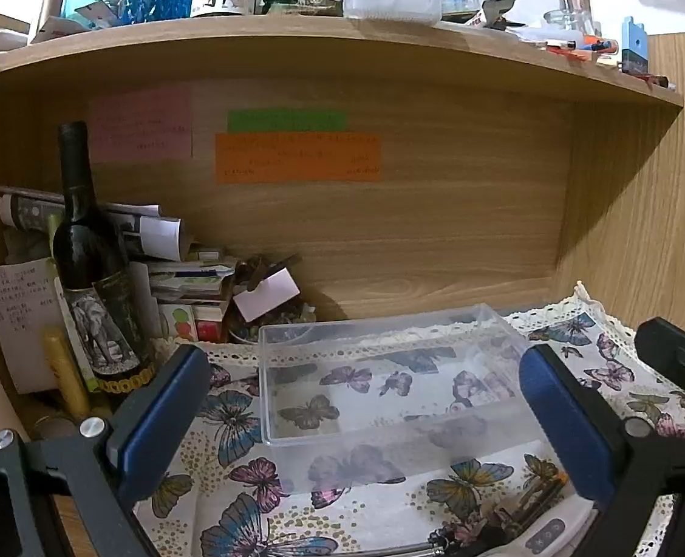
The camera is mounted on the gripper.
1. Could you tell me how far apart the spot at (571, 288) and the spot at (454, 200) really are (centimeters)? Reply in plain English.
Looks like 25.3cm.
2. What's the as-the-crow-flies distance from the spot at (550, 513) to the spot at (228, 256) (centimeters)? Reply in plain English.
That's roughly 45.4cm.
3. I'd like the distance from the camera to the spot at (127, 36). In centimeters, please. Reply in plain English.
Its depth is about 17.6cm.
